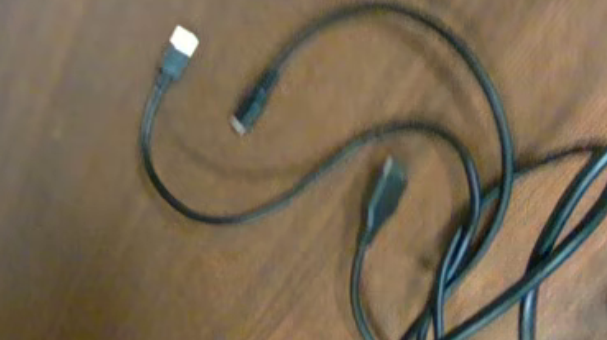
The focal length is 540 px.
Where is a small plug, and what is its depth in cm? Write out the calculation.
Position in the image: (389, 184)
Edge pixels: (365, 241), (399, 166)
Size in pixels = √((399 - 365)² + (241 - 166)²) = 82 px
Real size ≈ 4.7 cm
Depth = focal length × real size / size in pixels = 540 × 4.7 / 82 = 31.0 cm
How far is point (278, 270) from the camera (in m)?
0.358
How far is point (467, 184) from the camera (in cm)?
29.0
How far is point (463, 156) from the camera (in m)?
0.282
